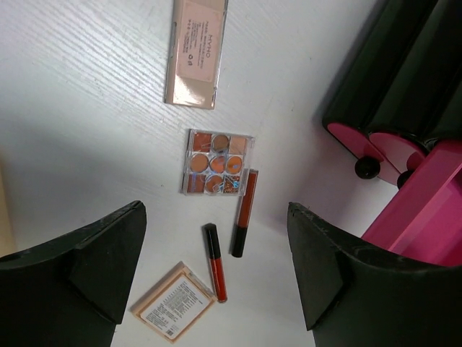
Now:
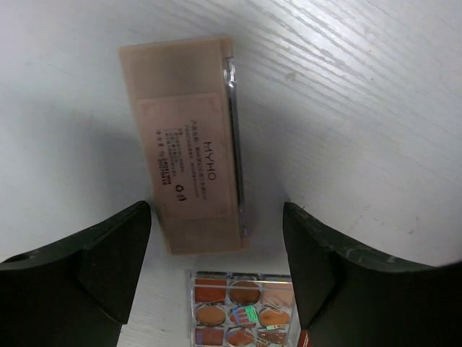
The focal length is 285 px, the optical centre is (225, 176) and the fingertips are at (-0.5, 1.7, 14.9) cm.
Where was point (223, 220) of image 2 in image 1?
[207, 84]
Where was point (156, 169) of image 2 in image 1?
[182, 41]
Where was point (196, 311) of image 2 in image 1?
[191, 159]
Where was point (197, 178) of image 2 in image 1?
[200, 54]
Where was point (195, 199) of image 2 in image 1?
[196, 66]
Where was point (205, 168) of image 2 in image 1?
[206, 49]
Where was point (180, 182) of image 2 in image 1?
[192, 53]
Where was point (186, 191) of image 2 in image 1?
[193, 59]
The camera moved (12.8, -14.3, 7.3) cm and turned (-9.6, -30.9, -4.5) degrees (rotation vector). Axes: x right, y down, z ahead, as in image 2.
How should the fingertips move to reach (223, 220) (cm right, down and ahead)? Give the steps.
In image 1: (207, 84)
Lens distortion: small
Corrected for the turn = (207, 84) rotated by (9.6, 30.9, 4.5) degrees = (390, 15)
Shift in y = 15 - 220 = -205 px
Pixels from centre = 15 - 176 = -161 px
Depth = (focal length × move down - pixels from centre × move ahead) / shift = (285 × (-14.3) - (-161) × 7.3) / (-205) = (-4075.5 - (-1175.3)) / (-205) = -2900.2 / (-205) = 14.1 cm
Right of the camera = (x - centre x) × depth / focal length = (223 - 225) × 14.1 / 285 = -0.1 cm
Down from the camera = (y - centre y) × depth / focal length = (220 - 176) × 14.1 / 285 = 2.2 cm
Offset = (right, down, depth) - fingertips = (-0.1, 2.2, 14.1) - (-0.5, 1.7, 14.9) = (0.4, 0.5, -0.8) cm
Is that point where the fingertips would close? yes
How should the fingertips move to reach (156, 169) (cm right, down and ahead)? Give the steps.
In image 1: (182, 41)
Lens distortion: small
Corrected for the turn = (182, 41) rotated by (9.6, 30.9, 4.5) degrees = (362, -36)
Shift in x = 362 - 156 = 206 px
Pixels from centre = 362 - 225 = 137 px
Depth = (focal length × move right - pixels from centre × move ahead) / shift = (285 × 12.8 - 137 × 7.3) / 206 = (3648 - 1000.1) / 206 = 2647.9 / 206 = 12.9 cm
Right of the camera = (x - centre x) × depth / focal length = (156 - 225) × 12.9 / 285 = -3.1 cm
Down from the camera = (y - centre y) × depth / focal length = (169 - 176) × 12.9 / 285 = -0.3 cm
Offset = (right, down, depth) - fingertips = (-3.1, -0.3, 12.9) - (-0.5, 1.7, 14.9) = (-2.6, -2.0, -2.0) cm
Is that point where the fingertips would close? no
